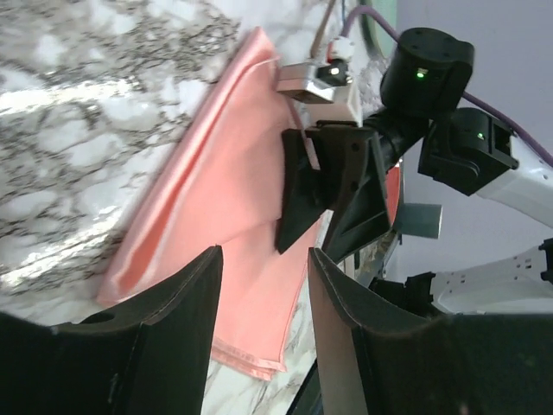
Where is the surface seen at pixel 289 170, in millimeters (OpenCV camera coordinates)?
(10, -41, 344)

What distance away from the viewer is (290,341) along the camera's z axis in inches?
15.77

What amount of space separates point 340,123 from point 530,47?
63.2 cm

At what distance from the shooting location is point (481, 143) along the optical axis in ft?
1.053

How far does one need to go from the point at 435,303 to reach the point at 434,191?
376 millimetres

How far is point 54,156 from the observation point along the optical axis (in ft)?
0.530

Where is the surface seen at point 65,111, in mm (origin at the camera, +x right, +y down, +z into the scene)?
(-105, -49, 165)

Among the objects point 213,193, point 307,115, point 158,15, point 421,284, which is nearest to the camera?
point 158,15

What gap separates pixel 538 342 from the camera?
0.031 m

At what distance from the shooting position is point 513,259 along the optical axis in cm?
49.8

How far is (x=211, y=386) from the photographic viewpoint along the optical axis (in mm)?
275

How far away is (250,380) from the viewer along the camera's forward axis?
32.8 centimetres

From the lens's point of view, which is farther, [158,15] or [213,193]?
[213,193]

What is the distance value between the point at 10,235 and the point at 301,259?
1.004 feet

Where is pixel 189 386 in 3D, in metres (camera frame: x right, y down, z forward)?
(-0.024, 0.047, 0.090)

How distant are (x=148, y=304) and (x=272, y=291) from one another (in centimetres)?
27.6

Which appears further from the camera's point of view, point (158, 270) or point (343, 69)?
point (343, 69)

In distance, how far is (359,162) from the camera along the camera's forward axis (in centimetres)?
27.8

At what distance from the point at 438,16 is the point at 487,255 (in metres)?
0.580

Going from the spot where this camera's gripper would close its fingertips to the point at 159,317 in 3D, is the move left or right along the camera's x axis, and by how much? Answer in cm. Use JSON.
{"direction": "left", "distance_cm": 2.0}

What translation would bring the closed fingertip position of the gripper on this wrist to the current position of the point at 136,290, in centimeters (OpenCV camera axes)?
(-7.5, 2.6, 4.5)

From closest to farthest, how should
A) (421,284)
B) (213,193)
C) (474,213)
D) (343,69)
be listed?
(213,193) < (343,69) < (421,284) < (474,213)

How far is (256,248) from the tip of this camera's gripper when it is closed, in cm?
16.8

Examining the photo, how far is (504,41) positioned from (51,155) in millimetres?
851

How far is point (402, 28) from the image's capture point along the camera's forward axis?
0.767 m

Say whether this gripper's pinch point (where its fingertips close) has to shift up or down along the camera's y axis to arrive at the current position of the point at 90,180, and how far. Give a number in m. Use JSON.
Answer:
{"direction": "up", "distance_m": 0.035}

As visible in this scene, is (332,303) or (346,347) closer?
(346,347)
